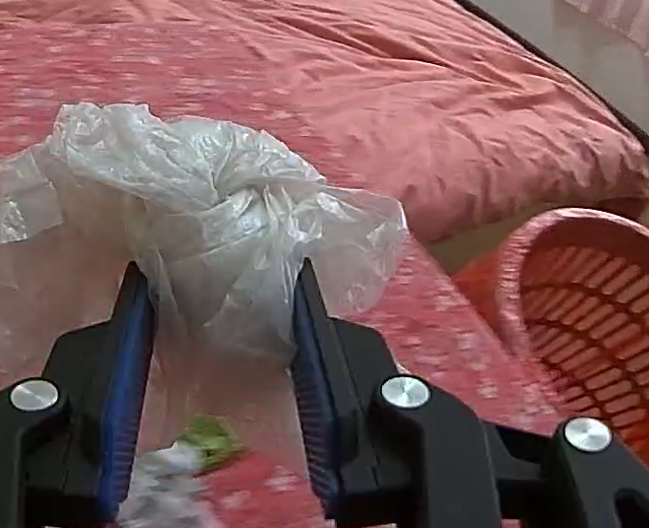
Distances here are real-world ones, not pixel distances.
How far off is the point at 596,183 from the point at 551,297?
75.2cm

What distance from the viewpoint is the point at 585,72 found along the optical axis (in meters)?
2.54

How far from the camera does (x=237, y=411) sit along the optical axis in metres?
0.12

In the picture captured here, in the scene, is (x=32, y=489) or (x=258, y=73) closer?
(x=32, y=489)

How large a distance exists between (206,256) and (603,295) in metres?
0.53

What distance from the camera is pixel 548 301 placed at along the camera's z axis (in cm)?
55.9

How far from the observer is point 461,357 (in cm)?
33.8

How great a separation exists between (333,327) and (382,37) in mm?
1267

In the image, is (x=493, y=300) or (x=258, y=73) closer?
(x=493, y=300)

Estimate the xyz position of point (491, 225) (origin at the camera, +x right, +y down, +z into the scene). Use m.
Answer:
(0.288, -0.057, 1.019)

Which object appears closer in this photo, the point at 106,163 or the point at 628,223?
the point at 106,163

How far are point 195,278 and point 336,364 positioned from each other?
3.5 centimetres

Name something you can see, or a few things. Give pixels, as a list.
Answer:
- bunched clear plastic bag [186, 177]

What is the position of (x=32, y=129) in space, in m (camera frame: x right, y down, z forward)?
(-0.191, -0.084, 0.360)

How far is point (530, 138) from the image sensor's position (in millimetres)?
1076

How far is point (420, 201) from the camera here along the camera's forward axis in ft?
2.88

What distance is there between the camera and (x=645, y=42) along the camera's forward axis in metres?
2.21

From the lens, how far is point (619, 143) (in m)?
1.24
